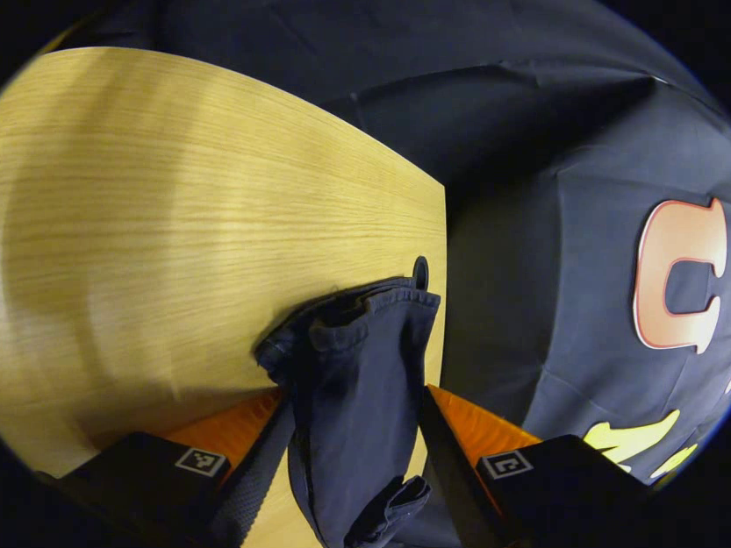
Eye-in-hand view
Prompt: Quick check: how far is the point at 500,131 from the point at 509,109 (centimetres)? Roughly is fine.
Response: 6cm.

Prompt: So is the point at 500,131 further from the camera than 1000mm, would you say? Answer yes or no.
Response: No.

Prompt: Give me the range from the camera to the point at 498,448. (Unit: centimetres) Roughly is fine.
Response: 7cm.

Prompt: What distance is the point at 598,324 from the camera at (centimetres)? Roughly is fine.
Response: 36cm.

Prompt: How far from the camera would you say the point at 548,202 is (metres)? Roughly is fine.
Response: 0.39m.

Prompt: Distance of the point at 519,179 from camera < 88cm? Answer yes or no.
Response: Yes.

